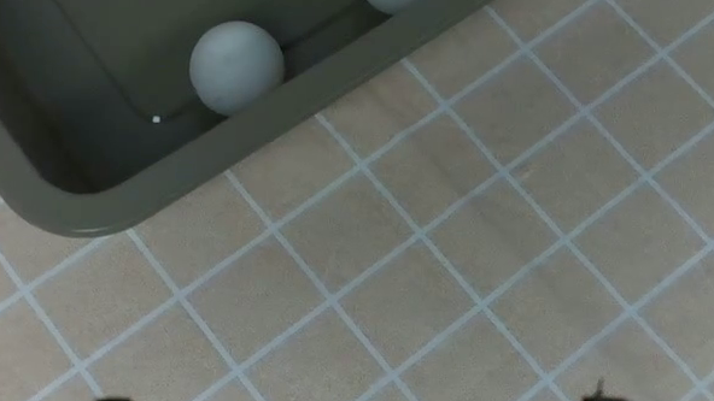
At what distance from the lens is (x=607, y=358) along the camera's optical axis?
0.445 m

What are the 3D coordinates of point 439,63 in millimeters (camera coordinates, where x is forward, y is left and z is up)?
(493, -37, 62)

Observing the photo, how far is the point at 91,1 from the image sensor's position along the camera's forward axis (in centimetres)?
49.2

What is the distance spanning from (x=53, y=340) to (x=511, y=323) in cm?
18.6

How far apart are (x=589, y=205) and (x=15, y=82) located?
25.4 cm

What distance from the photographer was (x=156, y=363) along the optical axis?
433 mm

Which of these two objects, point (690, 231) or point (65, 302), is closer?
point (65, 302)

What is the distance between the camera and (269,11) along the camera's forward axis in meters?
0.494

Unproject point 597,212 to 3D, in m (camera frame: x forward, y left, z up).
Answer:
(0.469, -0.103, -0.005)

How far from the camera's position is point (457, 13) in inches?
15.72

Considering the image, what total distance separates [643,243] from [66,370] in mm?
244

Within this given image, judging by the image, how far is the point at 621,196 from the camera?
0.473 meters

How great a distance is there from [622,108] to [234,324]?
0.649ft

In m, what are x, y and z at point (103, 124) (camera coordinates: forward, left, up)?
(0.468, 0.110, 0.033)

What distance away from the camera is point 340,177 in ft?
1.536

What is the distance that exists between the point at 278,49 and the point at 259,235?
0.259 ft

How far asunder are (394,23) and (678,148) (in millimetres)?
162

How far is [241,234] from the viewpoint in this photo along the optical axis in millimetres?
455

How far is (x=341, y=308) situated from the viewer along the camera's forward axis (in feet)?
1.463

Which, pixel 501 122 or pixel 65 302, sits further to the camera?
pixel 501 122
